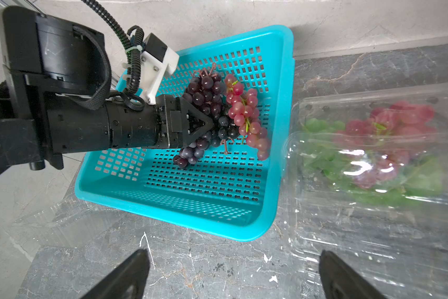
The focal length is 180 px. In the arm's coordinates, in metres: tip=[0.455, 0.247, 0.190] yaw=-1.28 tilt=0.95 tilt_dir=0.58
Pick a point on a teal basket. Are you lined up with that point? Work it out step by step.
Teal basket: at (184, 210)
Where the gripper would land if it went straight down: (284, 251)
Error right in the image ≈ -0.104 m
Error up in the image ≈ 0.042 m
Image right, in the arm's axes = (cos(yaw), sin(yaw)) = (cos(-1.28), sin(-1.28)) = (0.287, -0.958)
Image up, in the arm's axes = (-sin(yaw), cos(yaw)) = (0.958, 0.287)
Move = error right * image right + error up * image up = -0.104 * (0.287, -0.958) + 0.042 * (0.958, 0.287) = (0.010, 0.112) m
New position = tip + move = (0.455, 0.247) + (0.010, 0.112) = (0.465, 0.359) m
Length of the move = sqrt(0.010^2 + 0.112^2) = 0.112 m
Lined up (within 0.02 m)? 0.112 >= 0.02, so no
